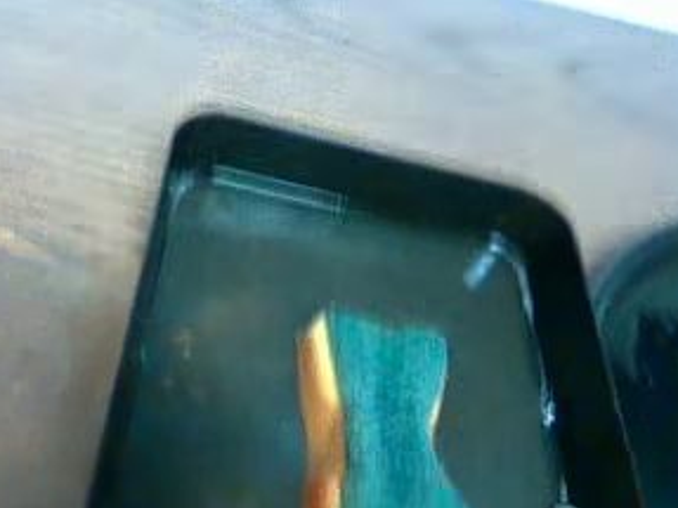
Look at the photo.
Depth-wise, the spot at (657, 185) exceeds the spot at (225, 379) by 19.4 cm.
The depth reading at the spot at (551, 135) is 49.1 cm.
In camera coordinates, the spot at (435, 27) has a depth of 53.8 cm.
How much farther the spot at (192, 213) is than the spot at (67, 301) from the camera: 4.8 cm.
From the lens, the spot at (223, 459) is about 27.4 cm away.
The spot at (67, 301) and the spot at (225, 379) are 7.3 cm apart.
